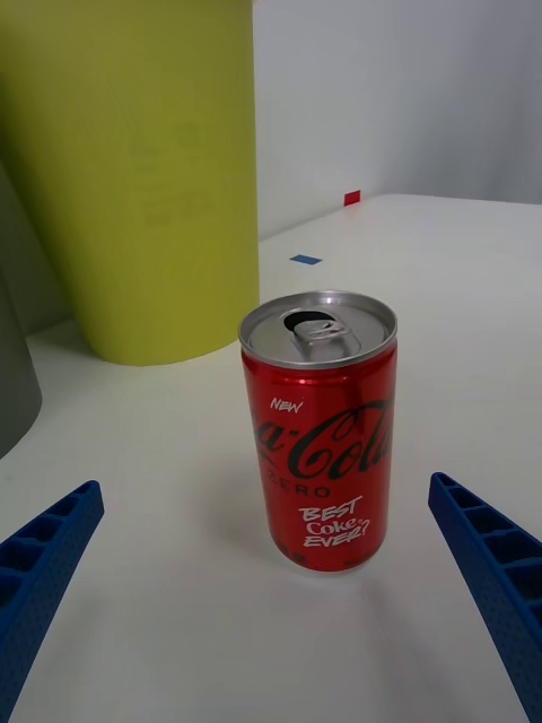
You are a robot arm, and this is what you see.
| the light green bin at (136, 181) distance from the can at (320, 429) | 8.2 inches. |
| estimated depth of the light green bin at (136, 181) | 10.5 inches. |
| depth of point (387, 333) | 5.5 inches. |
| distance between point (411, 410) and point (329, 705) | 6.4 inches. |
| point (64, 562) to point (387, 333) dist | 4.5 inches. |
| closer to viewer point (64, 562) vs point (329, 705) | Point (64, 562). |
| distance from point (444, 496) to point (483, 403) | 5.8 inches. |
